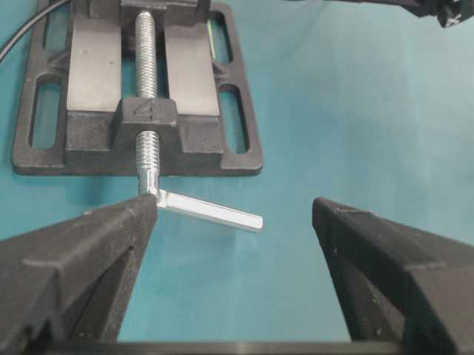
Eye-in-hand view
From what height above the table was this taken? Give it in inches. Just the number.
10.0
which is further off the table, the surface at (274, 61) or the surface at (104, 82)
surface at (104, 82)
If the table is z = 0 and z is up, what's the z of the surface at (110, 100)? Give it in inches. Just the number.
1.1
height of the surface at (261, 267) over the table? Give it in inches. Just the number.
0.0
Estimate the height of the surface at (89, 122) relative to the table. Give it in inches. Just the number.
1.1
